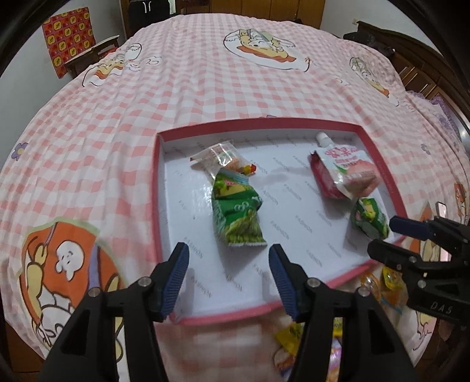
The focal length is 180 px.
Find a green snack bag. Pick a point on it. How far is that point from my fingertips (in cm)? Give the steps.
Where the fingertips would meet: pixel (227, 247), depth ≈ 13.1 cm
Green snack bag: pixel (235, 200), depth ≈ 13.0 cm
Ahead = object depth − fingertip depth = 13.0 − 13.1 = -0.1 cm
Right of the fingertips ≈ 0.6 cm
Down from the fingertips ≈ -3.5 cm
Straight-line distance = √(ahead² + right² + down²) = √((-0.1)² + 0.6² + (-3.5)²) = 3.6 cm
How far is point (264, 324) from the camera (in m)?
0.130
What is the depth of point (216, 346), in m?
0.120
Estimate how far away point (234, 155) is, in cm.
16.6
